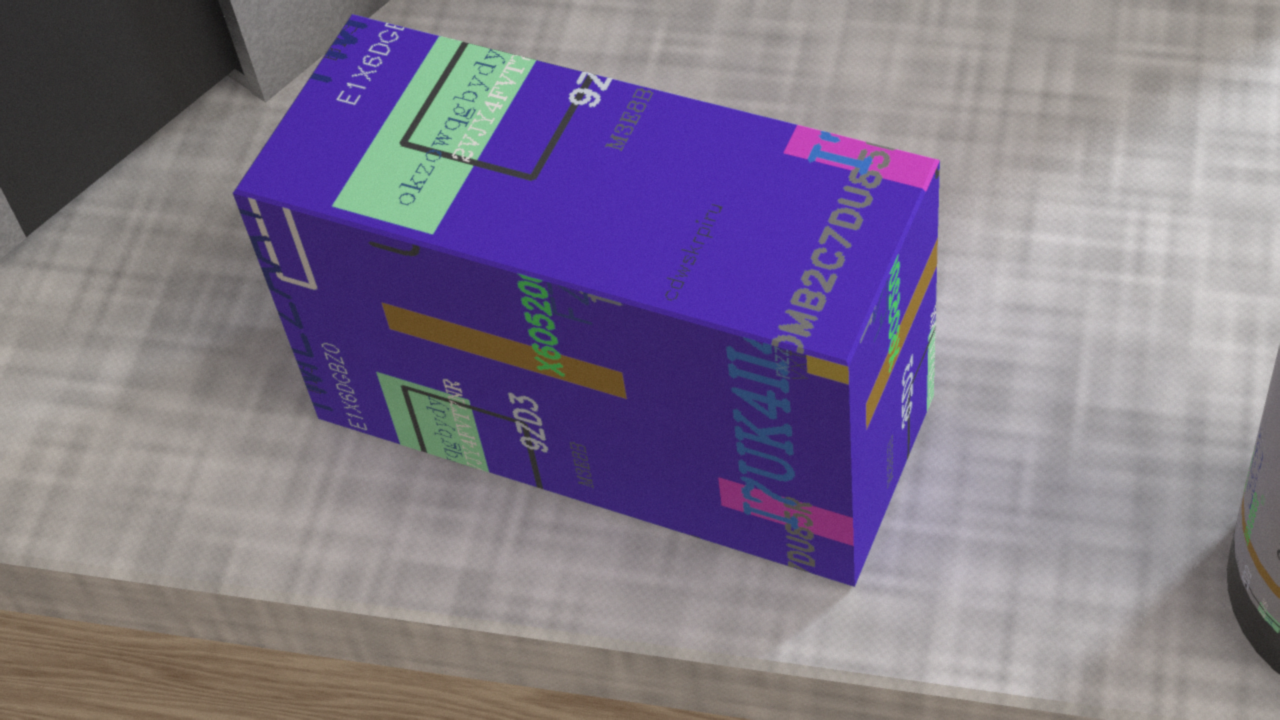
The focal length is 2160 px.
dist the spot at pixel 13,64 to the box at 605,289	19.2 cm
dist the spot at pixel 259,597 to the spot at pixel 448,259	11.1 cm
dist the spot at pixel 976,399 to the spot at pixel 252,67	22.4 cm
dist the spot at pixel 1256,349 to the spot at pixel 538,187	19.0 cm
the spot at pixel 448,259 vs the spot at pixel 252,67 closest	the spot at pixel 448,259
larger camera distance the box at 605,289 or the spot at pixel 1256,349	the spot at pixel 1256,349
